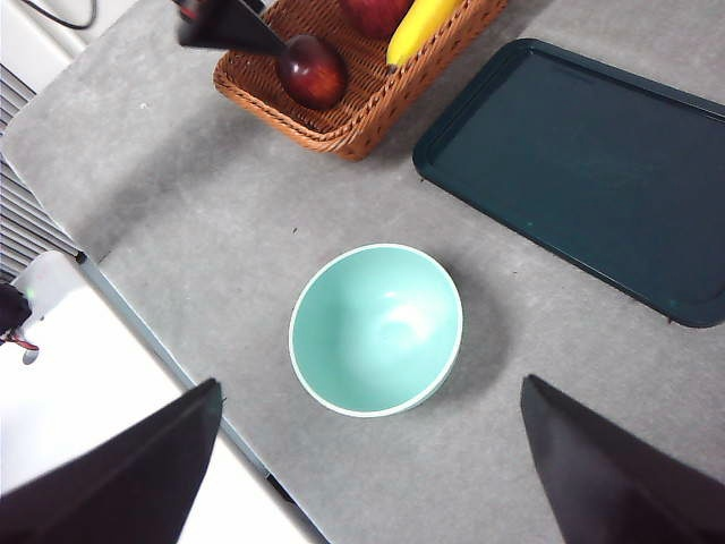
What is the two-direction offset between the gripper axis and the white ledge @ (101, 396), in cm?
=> left 24.0 centimeters / down 19.6 centimeters
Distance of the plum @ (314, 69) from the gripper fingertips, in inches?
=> 15.9 inches
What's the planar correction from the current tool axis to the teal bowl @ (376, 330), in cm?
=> right 0.4 centimeters / down 11.5 centimeters
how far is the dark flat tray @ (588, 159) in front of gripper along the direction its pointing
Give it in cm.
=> 29.8 centimeters
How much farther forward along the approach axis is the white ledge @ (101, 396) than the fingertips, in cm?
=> 28.0 centimeters
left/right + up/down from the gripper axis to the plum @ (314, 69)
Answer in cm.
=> left 5.2 centimeters / up 7.4 centimeters
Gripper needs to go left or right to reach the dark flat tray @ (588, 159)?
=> right
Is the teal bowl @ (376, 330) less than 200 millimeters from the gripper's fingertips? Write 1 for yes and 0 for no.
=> 0
